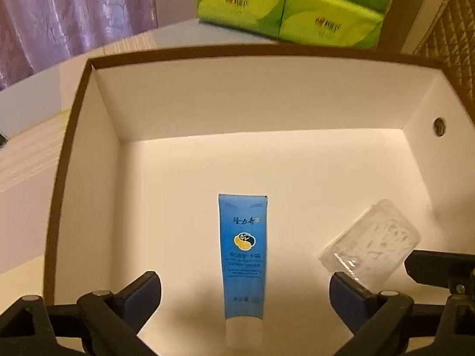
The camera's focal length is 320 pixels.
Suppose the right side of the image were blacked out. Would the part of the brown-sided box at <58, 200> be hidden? No.
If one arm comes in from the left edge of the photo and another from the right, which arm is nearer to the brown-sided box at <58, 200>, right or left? Left.
